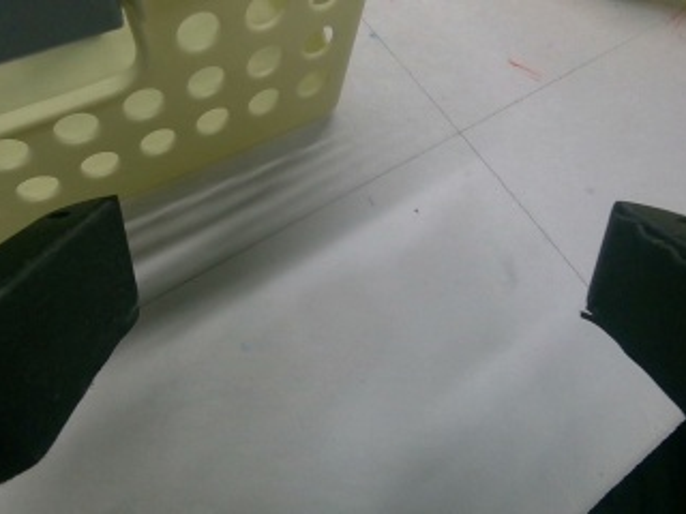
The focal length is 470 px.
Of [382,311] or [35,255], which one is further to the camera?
[382,311]

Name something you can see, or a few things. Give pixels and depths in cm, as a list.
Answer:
- basket [121,95]: 10.1 cm

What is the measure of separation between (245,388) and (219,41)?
0.085 meters

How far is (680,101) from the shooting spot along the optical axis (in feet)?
0.594

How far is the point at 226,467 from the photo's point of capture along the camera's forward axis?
114 millimetres

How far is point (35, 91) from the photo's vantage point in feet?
0.468

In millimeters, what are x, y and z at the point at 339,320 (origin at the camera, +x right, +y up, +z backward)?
(-1, -18, -132)

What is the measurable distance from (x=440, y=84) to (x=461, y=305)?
8.2 cm

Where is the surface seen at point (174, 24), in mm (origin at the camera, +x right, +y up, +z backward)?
(-34, 47, -92)

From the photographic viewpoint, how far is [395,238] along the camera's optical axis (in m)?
0.144

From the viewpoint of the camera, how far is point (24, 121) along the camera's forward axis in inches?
3.69

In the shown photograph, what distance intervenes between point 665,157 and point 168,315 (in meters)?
0.178

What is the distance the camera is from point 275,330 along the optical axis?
128 millimetres

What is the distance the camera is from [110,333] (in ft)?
0.255

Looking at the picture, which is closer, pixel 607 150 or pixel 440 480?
pixel 440 480

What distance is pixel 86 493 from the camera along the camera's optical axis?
0.108 meters

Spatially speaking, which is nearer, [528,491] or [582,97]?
[528,491]

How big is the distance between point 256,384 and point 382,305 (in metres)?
0.042
